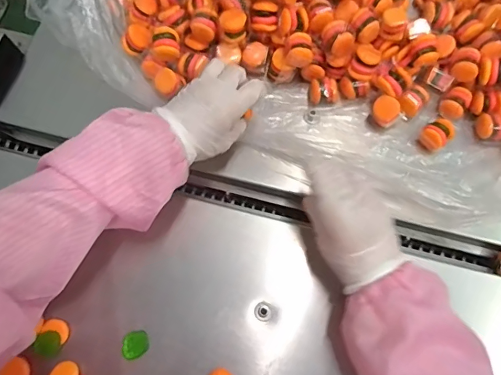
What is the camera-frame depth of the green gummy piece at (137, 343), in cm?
42.3
